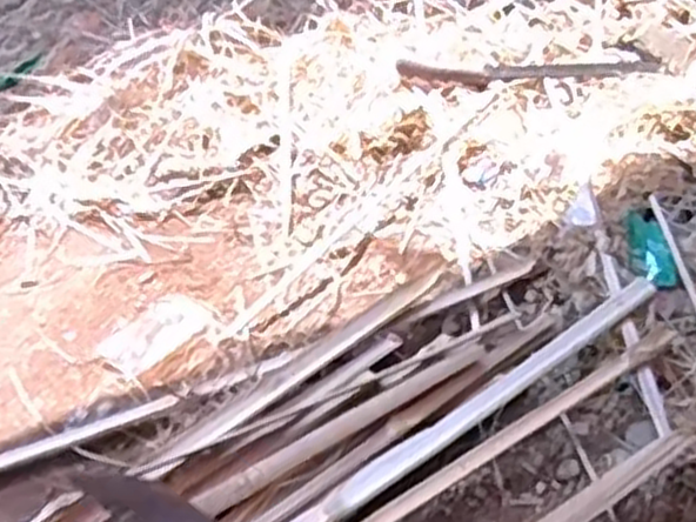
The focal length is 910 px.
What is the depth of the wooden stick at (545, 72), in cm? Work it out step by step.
Edge pixels: (395, 69), (659, 71)
Physical size ≈ 39.3 cm
Size in the image = √((659 - 395)² + (71 - 69)²) = 264 px
Distance from the camera = focal length · physical size / size in the image = 910 · 39.3 / 264 = 135.5 cm
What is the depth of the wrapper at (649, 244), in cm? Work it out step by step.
Edge pixels: (633, 210), (661, 289)
Physical size ≈ 10.4 cm
Size in the image = √((661 - 633)² + (289 - 210)²) = 84 px
Distance from the camera = focal length · physical size / size in the image = 910 · 10.4 / 84 = 112.7 cm
